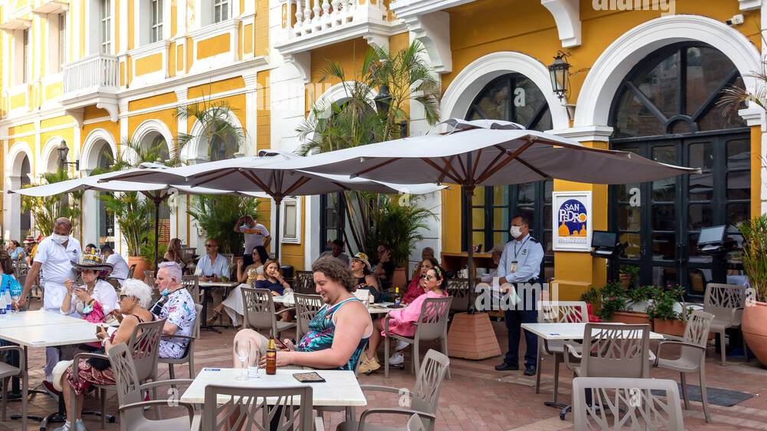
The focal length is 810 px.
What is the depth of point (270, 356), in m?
4.727
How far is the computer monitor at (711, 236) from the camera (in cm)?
907.8
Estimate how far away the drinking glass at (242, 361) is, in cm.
518.0
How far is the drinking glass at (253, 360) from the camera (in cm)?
511.3
